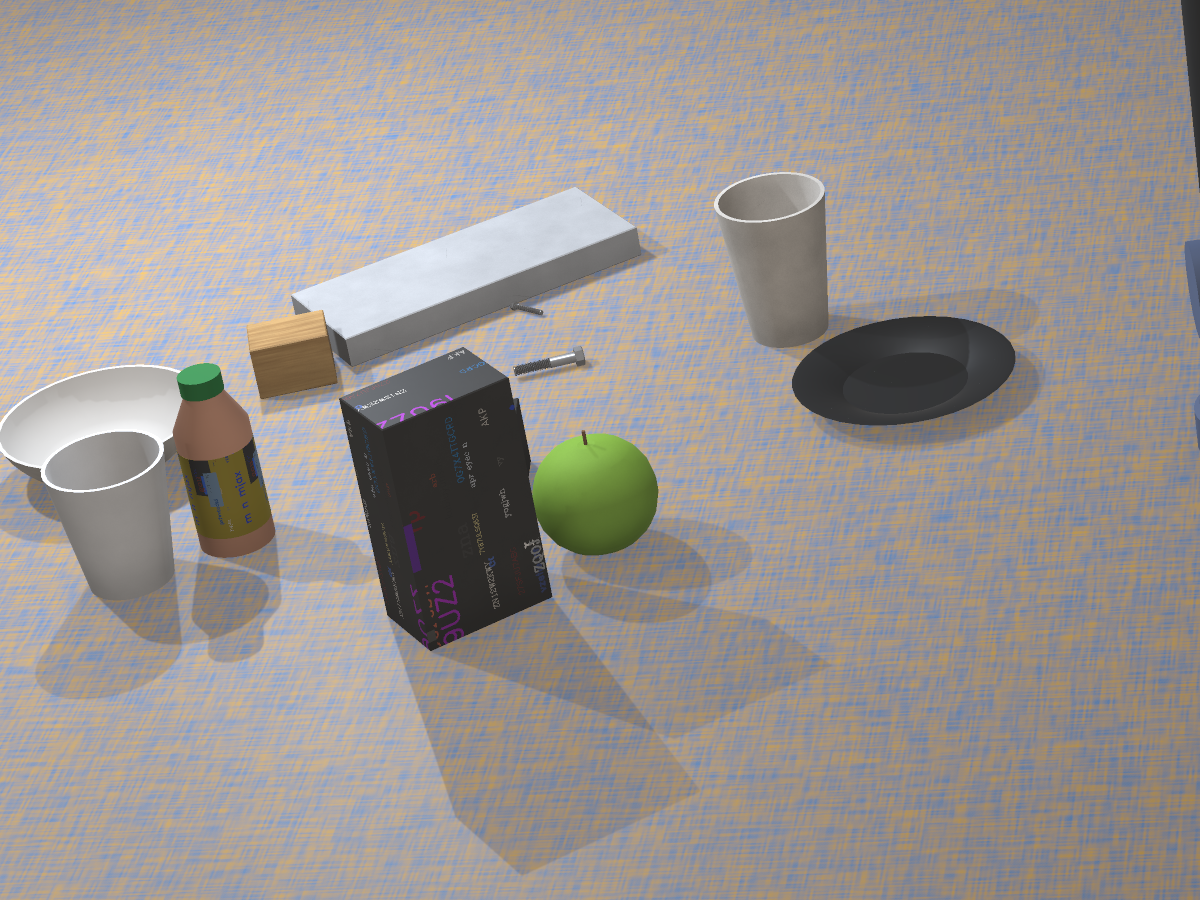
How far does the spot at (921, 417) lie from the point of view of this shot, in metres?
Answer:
2.74 m
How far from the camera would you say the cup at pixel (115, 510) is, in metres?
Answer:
2.69 m
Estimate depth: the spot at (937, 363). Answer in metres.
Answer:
2.82 m
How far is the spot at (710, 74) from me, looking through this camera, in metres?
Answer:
3.34 m
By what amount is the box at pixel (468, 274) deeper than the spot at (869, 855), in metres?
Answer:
0.70 m
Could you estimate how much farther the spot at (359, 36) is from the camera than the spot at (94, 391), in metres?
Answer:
0.58 m
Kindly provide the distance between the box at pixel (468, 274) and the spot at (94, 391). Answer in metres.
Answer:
0.30 m
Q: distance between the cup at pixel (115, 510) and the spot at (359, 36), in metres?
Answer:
0.95 m
